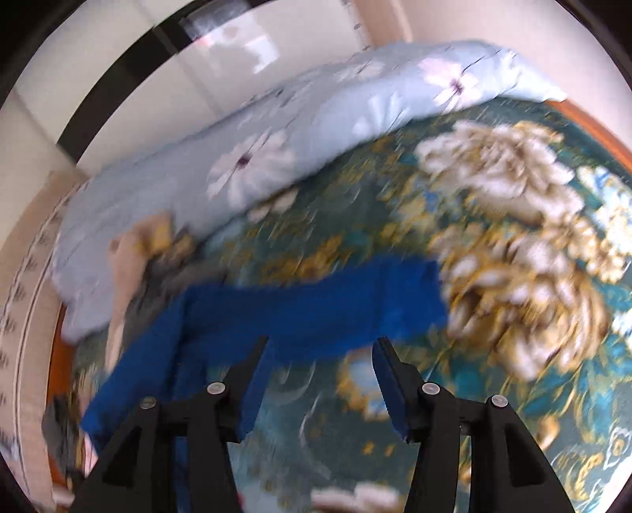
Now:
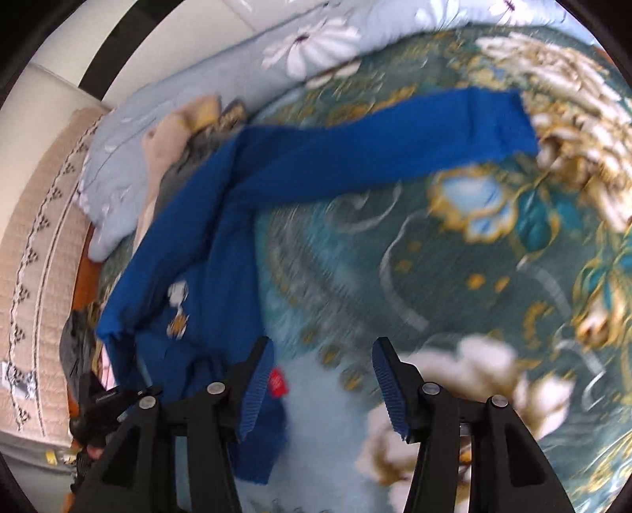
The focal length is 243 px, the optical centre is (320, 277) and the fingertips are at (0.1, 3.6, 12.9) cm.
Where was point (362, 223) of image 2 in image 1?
[285, 396]
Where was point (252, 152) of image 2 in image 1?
[199, 307]
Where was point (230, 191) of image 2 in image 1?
[183, 347]
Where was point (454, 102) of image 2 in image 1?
[368, 277]
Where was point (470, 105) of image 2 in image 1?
[382, 282]
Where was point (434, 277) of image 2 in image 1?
[338, 442]
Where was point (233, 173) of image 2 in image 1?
[185, 326]
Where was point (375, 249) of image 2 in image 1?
[295, 419]
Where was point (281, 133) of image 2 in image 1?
[222, 293]
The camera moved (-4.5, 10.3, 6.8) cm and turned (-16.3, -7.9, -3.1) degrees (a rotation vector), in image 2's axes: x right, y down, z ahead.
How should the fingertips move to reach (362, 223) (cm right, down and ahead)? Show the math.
Match in image 1: (285, 396)
Lens distortion: too large to triangulate
Depth: about 20.9 cm
Right of the camera: about 3.7 cm
Down from the camera: about -4.8 cm
From the fingertips = (right, down, depth) - fingertips = (3.7, -4.8, 20.9) - (0.1, 3.6, 12.9) = (3.6, -8.4, 8.0) cm
If I closed now, would that point be between the fingertips? no
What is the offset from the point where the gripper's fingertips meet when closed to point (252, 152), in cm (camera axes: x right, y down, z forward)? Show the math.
Match in image 1: (199, 307)
Lens distortion: too large to triangulate
Depth: about 27.1 cm
Right of the camera: about -8.8 cm
Down from the camera: about -16.1 cm
From the fingertips = (right, down, depth) - fingertips = (-8.8, -16.1, 27.1) - (0.1, 3.6, 12.9) = (-8.9, -19.7, 14.2) cm
If I closed now, would that point be between the fingertips? no
